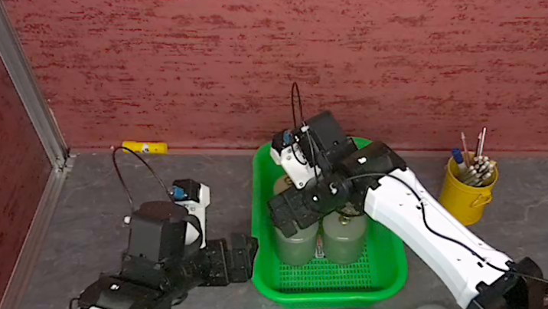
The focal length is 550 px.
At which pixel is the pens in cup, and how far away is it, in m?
(477, 169), 0.977 m
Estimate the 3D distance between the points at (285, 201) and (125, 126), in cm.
55.2
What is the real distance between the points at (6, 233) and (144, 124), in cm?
35.5
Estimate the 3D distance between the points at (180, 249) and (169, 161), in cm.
60.3
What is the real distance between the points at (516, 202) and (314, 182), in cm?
55.6
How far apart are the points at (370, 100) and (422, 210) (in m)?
0.561
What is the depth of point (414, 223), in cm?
64.1
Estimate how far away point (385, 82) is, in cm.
112.2
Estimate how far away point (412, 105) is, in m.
1.167
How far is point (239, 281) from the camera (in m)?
0.758
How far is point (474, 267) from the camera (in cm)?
60.4
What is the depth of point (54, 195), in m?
1.195
